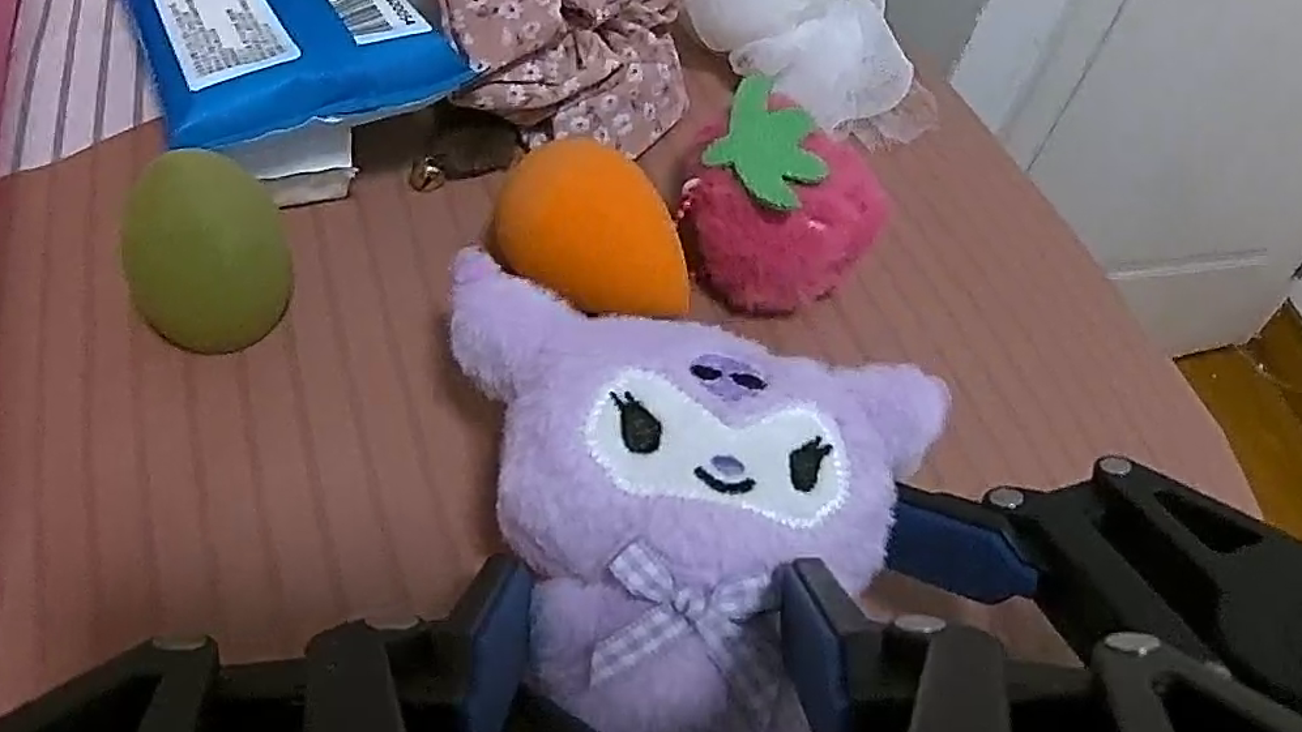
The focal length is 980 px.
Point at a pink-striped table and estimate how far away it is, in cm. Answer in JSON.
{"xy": [250, 489], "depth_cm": 19.5}
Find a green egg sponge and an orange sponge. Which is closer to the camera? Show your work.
Green egg sponge: pixel (206, 255), depth: about 19.5 cm
Orange sponge: pixel (596, 228), depth: about 23.2 cm
Comparison: 19.5 < 23.2
Answer: green egg sponge
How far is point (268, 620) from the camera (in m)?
0.178
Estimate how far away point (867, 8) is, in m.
0.328
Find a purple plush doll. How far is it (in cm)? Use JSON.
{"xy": [707, 463], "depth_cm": 16.7}
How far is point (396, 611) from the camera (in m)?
0.187
